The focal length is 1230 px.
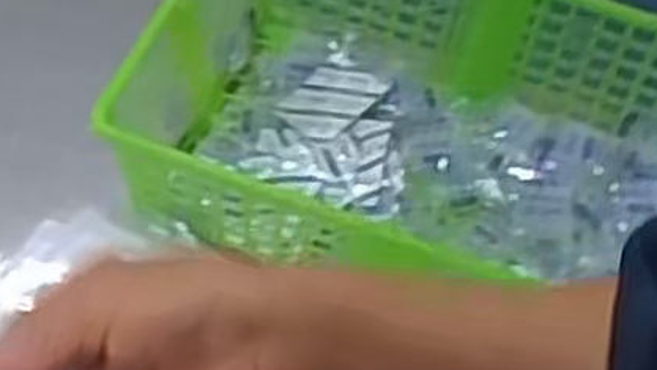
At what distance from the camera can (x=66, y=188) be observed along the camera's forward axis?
0.790 m

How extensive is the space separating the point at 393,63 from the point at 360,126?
64mm

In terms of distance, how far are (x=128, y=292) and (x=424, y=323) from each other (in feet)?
0.351

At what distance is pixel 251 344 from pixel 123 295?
5.1 cm

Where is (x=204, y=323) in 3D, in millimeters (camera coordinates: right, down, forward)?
(-44, 49, 432)

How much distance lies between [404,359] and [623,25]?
1.218ft

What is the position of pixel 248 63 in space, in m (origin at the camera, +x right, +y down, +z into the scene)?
(-0.053, -0.080, 0.809)

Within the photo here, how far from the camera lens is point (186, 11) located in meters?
0.718

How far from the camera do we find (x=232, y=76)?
799 mm

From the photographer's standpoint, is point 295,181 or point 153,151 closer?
point 153,151

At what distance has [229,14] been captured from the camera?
78.7 centimetres

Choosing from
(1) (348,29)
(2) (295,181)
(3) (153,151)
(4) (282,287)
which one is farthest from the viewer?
(1) (348,29)

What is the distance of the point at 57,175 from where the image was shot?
0.791m

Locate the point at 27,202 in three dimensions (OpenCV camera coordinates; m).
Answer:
(-0.192, 0.011, 0.777)

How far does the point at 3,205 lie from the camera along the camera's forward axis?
30.22 inches

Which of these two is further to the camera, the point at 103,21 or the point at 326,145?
the point at 103,21

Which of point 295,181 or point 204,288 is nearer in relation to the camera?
point 204,288

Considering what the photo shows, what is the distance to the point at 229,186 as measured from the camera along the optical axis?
0.651 m

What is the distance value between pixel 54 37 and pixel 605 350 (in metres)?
0.503

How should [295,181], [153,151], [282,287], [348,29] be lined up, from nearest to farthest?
1. [282,287]
2. [153,151]
3. [295,181]
4. [348,29]

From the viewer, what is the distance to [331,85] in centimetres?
77.6

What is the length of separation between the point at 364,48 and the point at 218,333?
397 millimetres

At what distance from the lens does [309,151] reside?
74.0 centimetres
